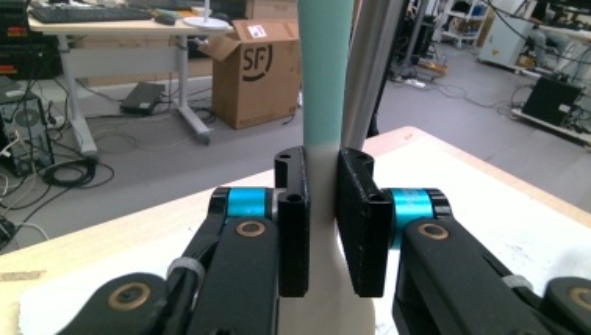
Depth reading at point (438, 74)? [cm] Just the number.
398
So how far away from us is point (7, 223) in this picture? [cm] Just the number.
118
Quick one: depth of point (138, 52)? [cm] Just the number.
182
